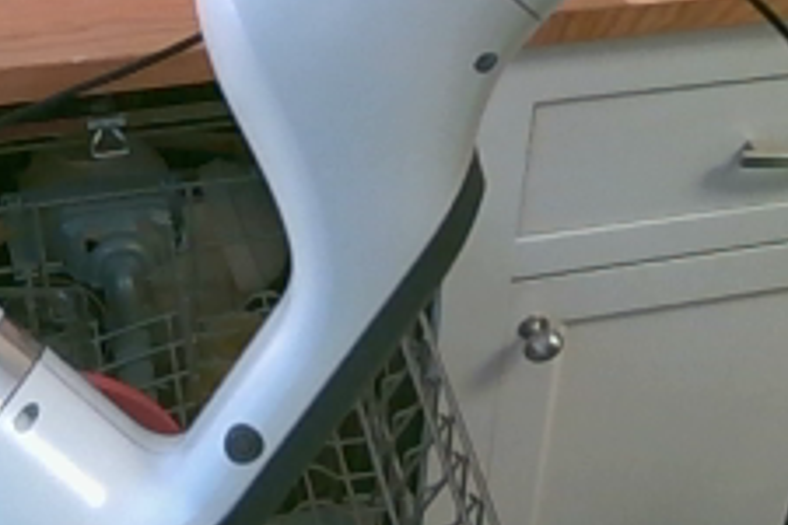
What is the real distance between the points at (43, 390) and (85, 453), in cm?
2.7
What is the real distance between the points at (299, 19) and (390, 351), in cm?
11.8
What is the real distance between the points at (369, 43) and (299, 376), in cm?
12.2
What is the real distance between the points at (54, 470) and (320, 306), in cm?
11.7
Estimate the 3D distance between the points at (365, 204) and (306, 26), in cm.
5.9
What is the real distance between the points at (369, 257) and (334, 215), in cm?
1.9
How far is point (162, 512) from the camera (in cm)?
47.6
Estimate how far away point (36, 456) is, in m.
0.471
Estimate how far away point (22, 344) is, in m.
0.491
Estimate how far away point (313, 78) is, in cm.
38.6
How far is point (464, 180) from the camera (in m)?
0.419
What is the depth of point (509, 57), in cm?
39.2
